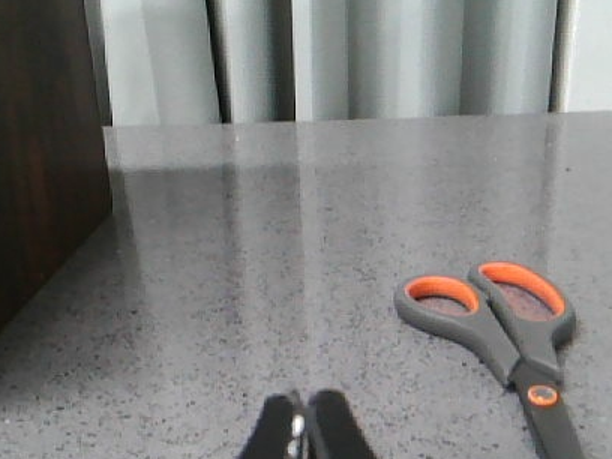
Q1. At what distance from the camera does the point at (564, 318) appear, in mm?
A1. 321 mm.

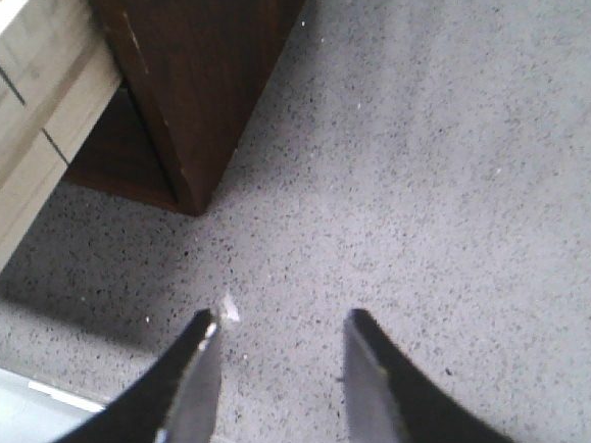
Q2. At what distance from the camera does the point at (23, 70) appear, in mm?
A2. 164 mm.

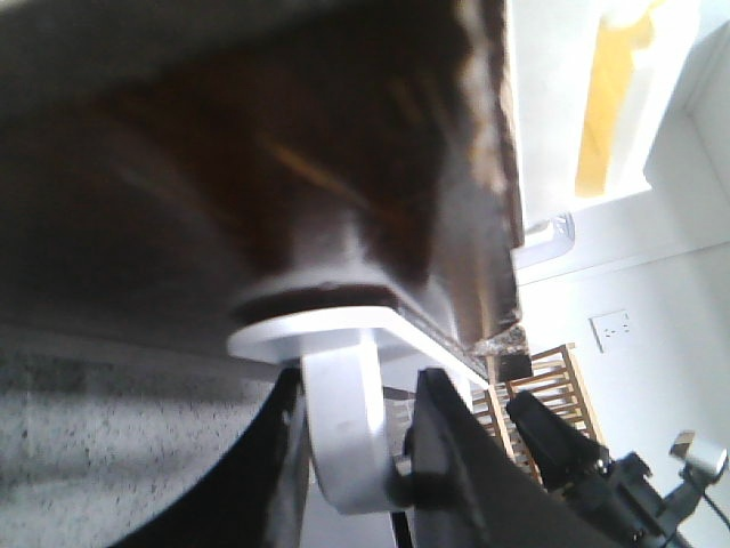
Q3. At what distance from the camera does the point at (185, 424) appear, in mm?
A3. 319 mm.

